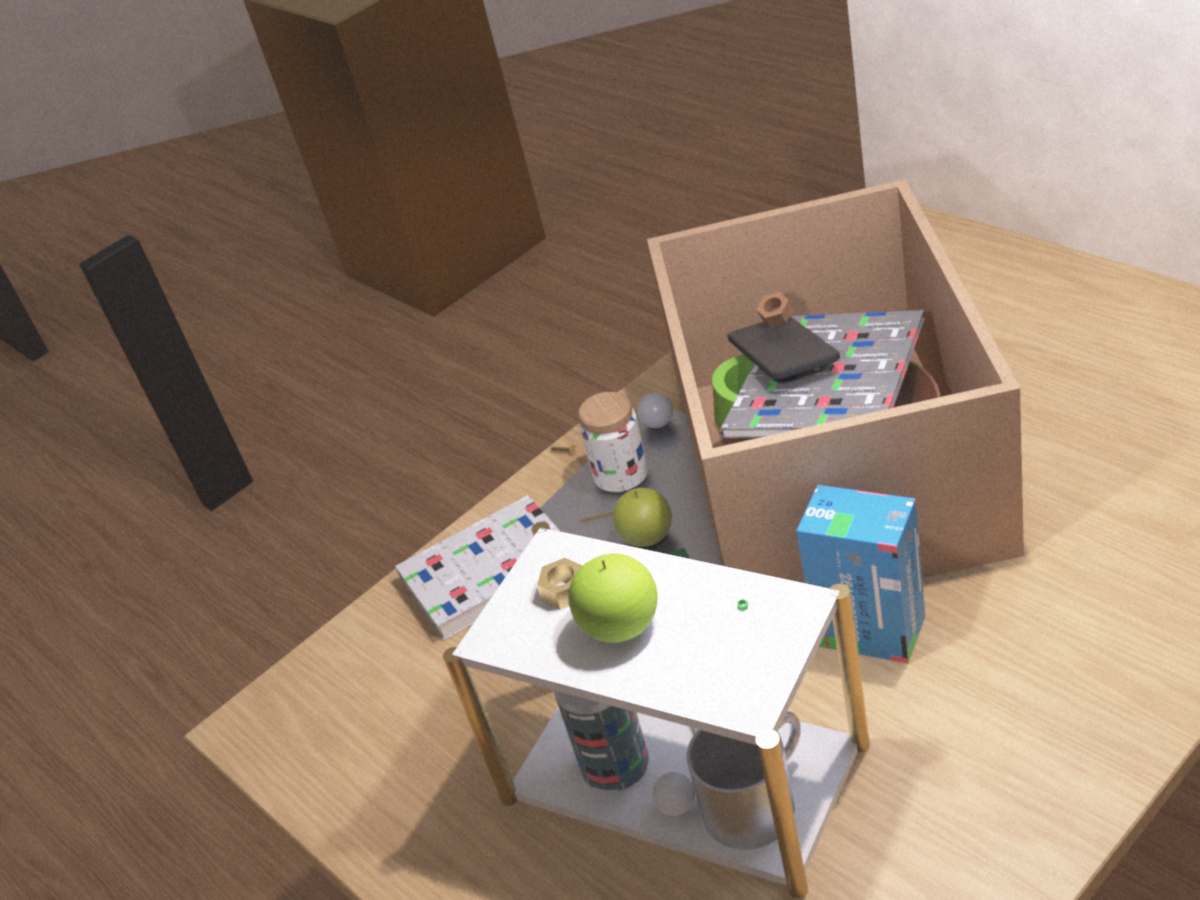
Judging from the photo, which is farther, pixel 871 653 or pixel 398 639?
pixel 398 639

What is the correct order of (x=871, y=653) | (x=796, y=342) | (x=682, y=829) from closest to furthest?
1. (x=682, y=829)
2. (x=871, y=653)
3. (x=796, y=342)

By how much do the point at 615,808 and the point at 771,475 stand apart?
341 millimetres

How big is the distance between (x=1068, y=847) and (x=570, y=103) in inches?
119.49

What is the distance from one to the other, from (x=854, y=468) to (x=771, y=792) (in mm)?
361

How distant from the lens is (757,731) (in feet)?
3.689

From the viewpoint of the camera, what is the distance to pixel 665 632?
1222mm

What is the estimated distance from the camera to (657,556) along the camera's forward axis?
4.240 feet

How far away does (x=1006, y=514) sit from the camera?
1442 millimetres

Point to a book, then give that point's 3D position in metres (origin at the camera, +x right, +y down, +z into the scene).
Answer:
(834, 384), at (0.240, -0.067, 1.490)

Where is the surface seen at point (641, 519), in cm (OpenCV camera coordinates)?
(4.5, 7.5, 156.4)

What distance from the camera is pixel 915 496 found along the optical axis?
1.415m

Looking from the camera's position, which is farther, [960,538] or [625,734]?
[960,538]

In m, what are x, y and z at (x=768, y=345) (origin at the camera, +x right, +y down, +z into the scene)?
(0.180, -0.112, 1.557)

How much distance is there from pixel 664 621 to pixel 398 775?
36.6 cm

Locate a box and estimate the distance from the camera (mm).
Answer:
[868,563], 1336 mm

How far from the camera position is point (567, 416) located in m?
2.903

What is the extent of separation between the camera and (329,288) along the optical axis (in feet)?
11.359

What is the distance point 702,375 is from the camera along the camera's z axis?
5.846 feet
